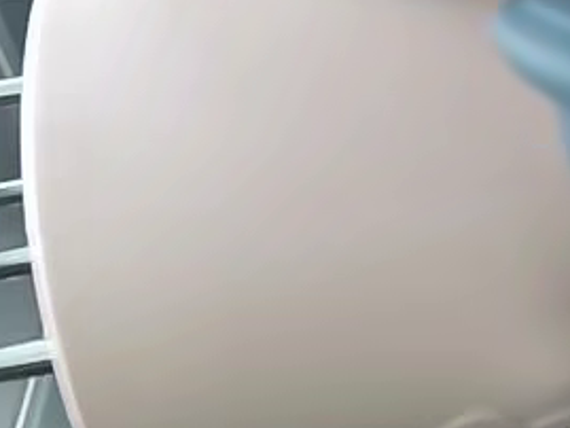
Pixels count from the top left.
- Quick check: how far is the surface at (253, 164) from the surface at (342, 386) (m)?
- approx 0.032 m
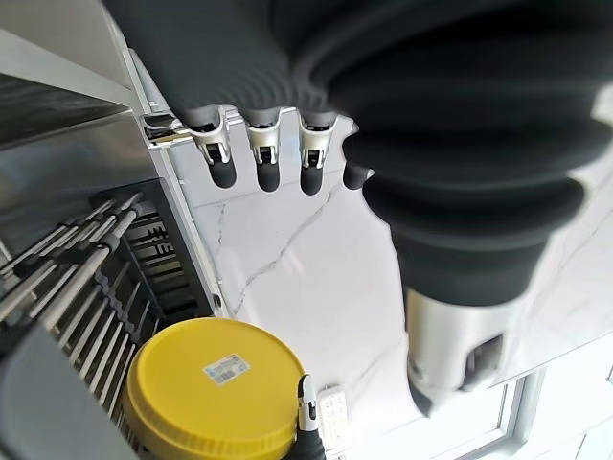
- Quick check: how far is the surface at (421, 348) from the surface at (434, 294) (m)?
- approx 0.021 m
